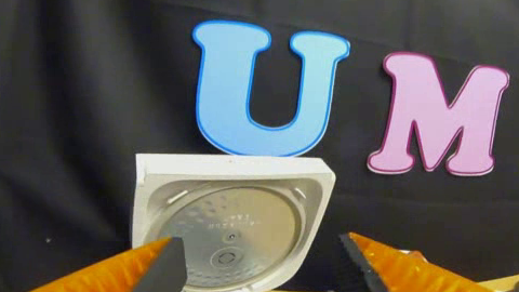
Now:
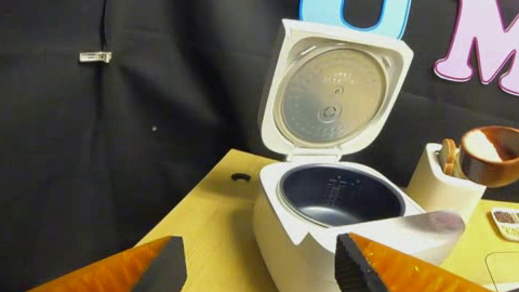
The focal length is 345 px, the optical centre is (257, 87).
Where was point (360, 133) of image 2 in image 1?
[275, 271]
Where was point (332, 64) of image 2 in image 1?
[220, 207]
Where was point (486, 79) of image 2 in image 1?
[430, 166]
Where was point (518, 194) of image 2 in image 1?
[483, 279]
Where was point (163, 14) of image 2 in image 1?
[38, 113]
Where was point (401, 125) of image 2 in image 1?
[334, 232]
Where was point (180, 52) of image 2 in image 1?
[59, 159]
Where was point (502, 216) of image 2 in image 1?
out of view
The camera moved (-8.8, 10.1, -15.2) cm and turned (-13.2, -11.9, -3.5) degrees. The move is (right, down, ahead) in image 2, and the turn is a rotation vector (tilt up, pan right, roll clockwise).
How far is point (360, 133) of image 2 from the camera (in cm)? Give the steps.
Same point in image 1: (275, 271)
Lens distortion: too large to triangulate
Depth by eye ≈ 62.0 cm
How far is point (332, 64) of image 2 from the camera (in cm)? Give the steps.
Same point in image 1: (220, 207)
Lens distortion: too large to triangulate
Depth by eye ≈ 52.3 cm
